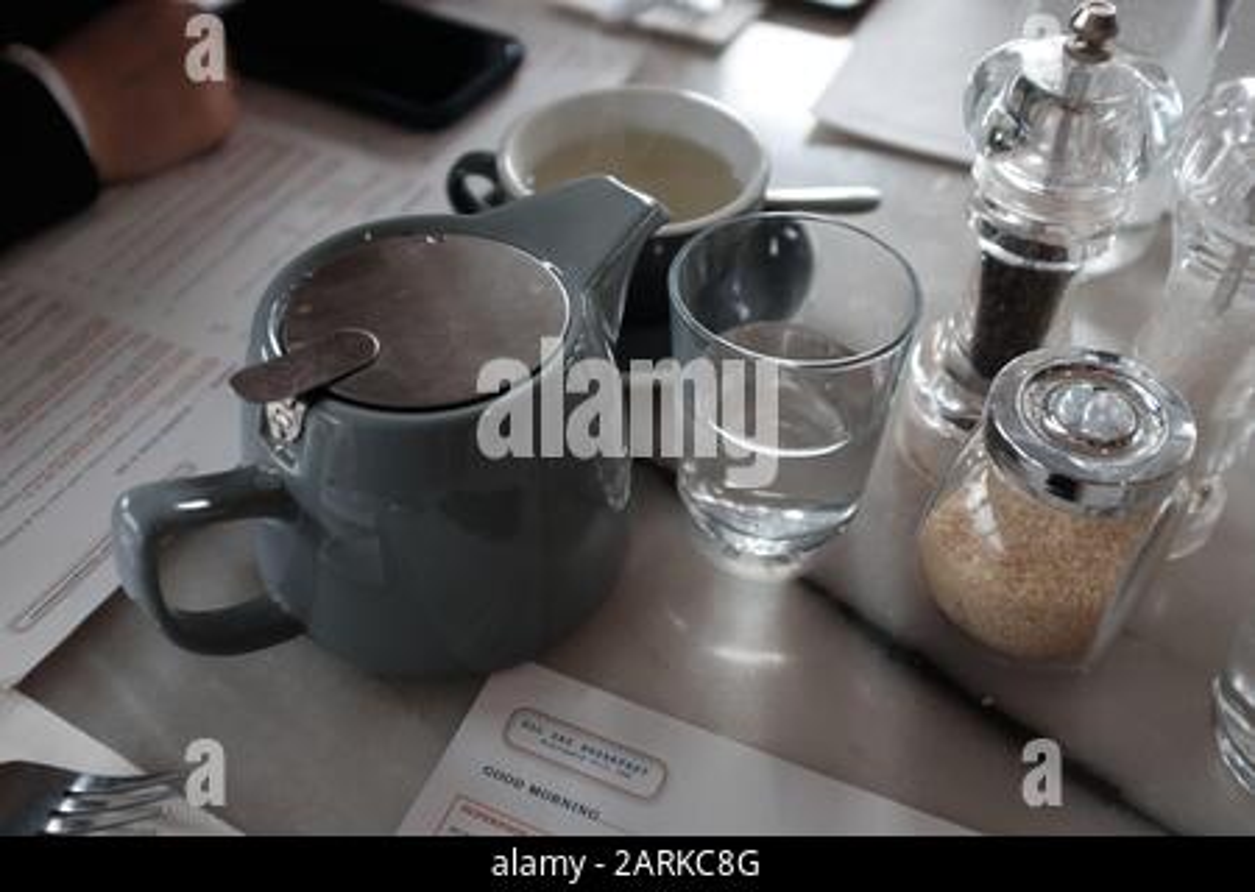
- the grey teapot width: 6.2 inches.
- estimated width of the glass sugar jar located at (1058, 505): 2.4 inches.
- the clear drinking glass located at (785, 374) breadth: 2.6 inches.
- the clear drinking glass located at (785, 374) real-world length: 4.1 inches.
- the white paper menu located at (623, 773) or the metal spoon nearer camera: The white paper menu.
